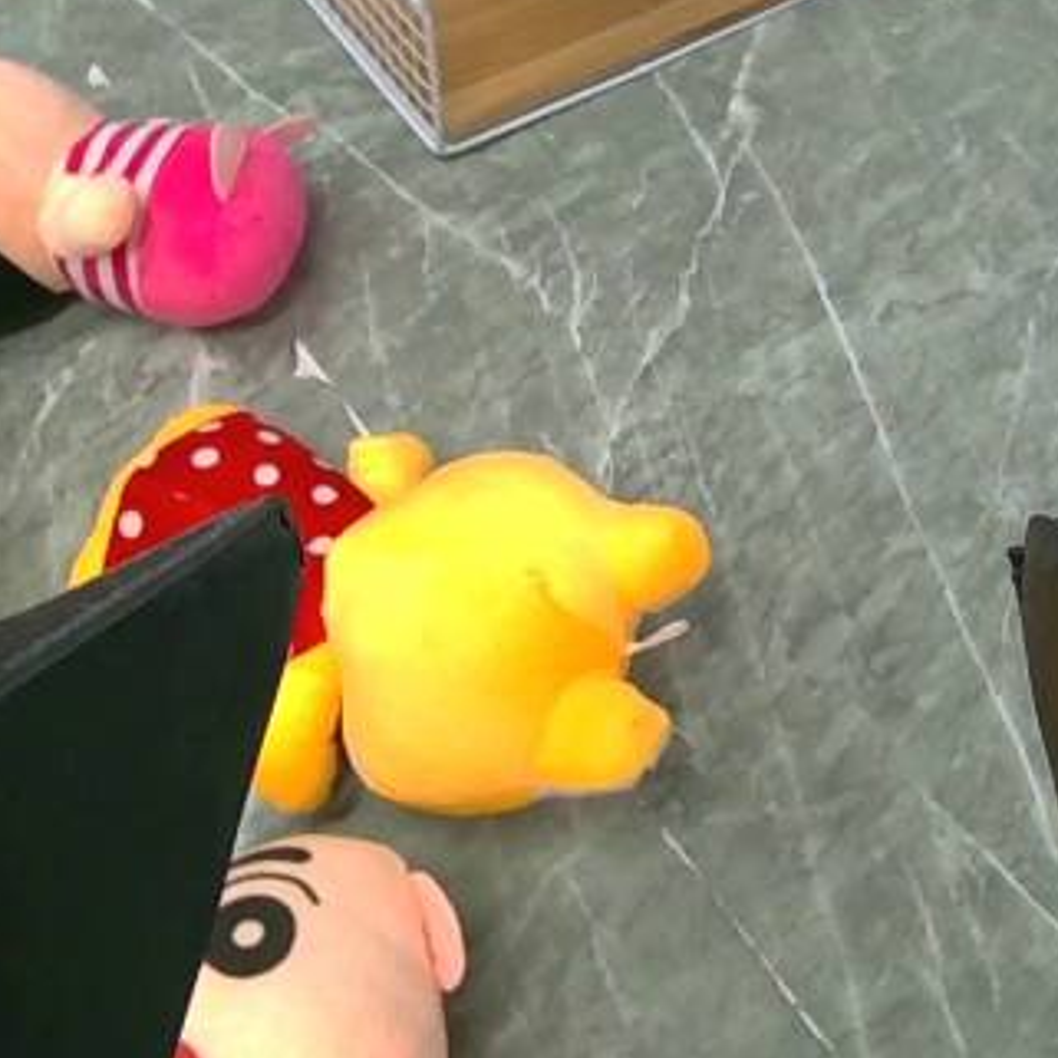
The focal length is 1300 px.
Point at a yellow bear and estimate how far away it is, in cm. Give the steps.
Pixel: (496, 585)
Opposite edges: (448, 812), (534, 457)
Size in the image = √((534 - 448)² + (812 - 457)²) = 365 px
Real size ≈ 10.8 cm
Distance = focal length × real size / size in the image = 1300 × 10.8 / 365 = 38.5 cm
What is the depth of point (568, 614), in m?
0.37
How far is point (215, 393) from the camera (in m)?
0.49
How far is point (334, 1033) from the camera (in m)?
0.30
